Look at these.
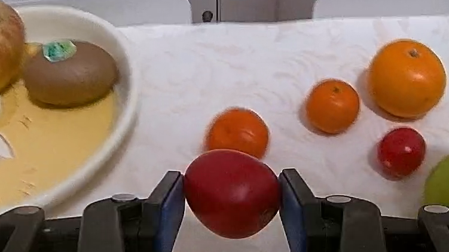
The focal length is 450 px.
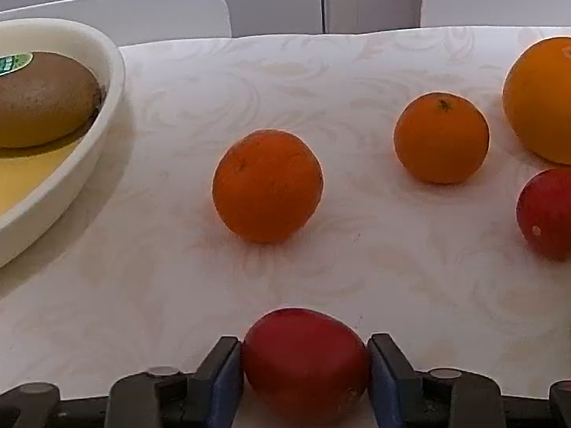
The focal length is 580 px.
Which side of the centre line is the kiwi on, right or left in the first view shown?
Left
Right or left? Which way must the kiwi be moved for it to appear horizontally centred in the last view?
Right
